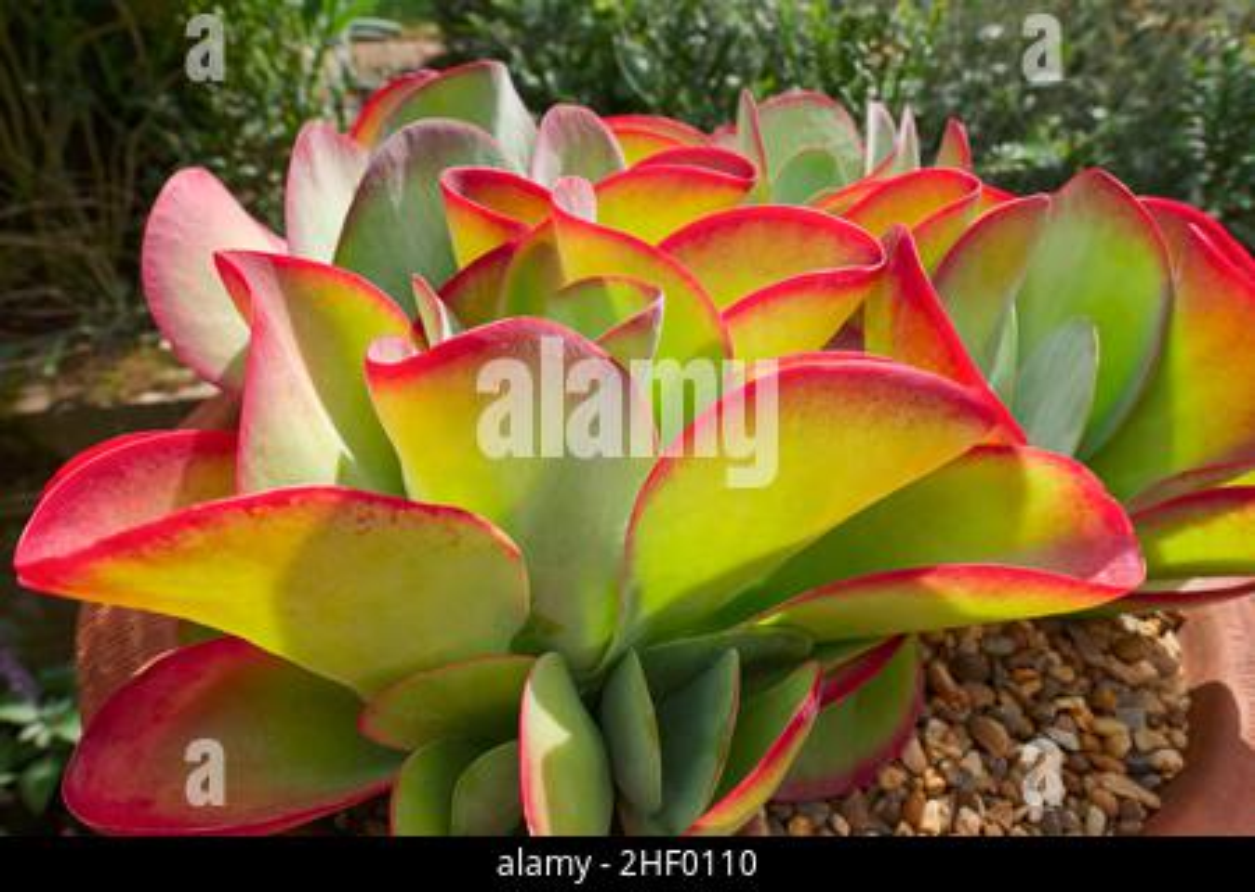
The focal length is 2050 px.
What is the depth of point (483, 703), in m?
0.494
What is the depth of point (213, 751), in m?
0.494
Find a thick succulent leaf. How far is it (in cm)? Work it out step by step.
Location: (310, 578)
Edges: (26, 561), (522, 595)
Apparent size = √((522 − 26)² + (595 − 561)²) = 497 px
Actual size ≈ 10.8 cm
Distance = focal length × actual size / apparent size = 2050 × 10.8 / 497 = 44.5 cm
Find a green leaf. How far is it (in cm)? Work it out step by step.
Location: (695, 740)
Edges: (670, 832), (726, 650)
Apparent size = √((726 − 670)² + (832 − 650)²) = 190 px
Actual size ≈ 4.5 cm
Distance = focal length × actual size / apparent size = 2050 × 4.5 / 190 = 48.6 cm
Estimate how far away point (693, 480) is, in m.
0.461
